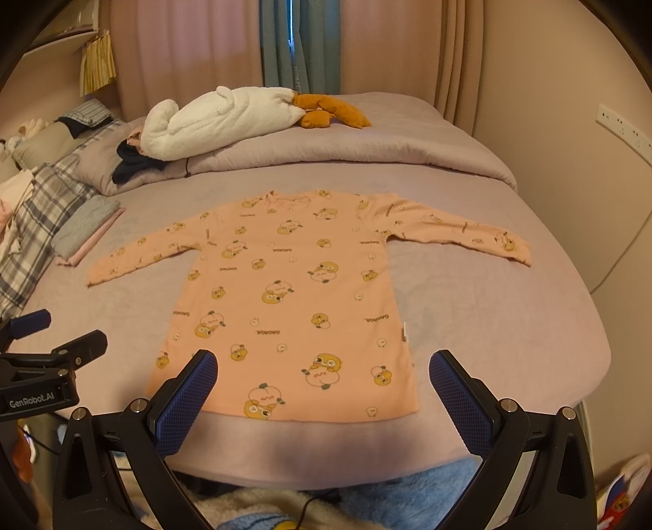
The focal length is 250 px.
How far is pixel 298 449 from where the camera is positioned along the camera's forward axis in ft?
0.772

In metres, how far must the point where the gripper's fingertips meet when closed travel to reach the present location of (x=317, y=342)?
0.194

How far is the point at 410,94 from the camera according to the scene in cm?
103.7

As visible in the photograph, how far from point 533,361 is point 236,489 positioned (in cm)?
44.8

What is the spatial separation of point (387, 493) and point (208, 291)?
0.385m

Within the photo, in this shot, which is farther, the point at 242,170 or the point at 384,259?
the point at 242,170

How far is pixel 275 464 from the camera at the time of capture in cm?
22.3

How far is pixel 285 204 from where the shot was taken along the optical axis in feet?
1.710

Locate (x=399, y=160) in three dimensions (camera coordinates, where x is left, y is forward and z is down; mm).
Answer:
(-216, 640, -348)

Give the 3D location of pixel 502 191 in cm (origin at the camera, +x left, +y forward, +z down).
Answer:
(-52.2, 57.2, -27.0)

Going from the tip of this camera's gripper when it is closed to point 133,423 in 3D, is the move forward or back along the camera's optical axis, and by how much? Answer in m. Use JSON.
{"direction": "back", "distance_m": 0.076}

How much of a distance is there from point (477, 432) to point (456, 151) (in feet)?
2.532

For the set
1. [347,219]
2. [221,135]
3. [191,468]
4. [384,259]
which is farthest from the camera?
[221,135]

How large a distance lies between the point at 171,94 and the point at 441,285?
1.668 metres

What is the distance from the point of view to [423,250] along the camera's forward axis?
426mm

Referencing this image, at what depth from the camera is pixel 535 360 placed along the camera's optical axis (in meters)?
0.276

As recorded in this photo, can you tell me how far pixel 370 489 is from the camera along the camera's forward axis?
0.734 feet

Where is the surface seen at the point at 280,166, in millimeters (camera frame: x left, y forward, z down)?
(123, 656, -331)

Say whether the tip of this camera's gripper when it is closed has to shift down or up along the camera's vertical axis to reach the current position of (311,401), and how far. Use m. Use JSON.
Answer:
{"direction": "down", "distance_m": 0.101}

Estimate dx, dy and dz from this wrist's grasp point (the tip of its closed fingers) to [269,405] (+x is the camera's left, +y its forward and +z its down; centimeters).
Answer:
(6.6, 13.8, 10.6)

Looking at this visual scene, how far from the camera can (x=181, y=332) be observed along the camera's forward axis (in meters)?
0.324

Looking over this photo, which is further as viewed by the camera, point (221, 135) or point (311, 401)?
point (221, 135)

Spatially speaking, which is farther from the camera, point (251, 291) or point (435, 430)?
point (251, 291)

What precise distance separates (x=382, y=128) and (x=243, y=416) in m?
0.861

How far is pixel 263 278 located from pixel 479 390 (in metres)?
0.356

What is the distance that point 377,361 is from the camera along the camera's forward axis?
0.983 feet

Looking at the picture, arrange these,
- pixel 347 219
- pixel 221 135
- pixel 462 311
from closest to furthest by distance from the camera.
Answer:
pixel 462 311 → pixel 347 219 → pixel 221 135
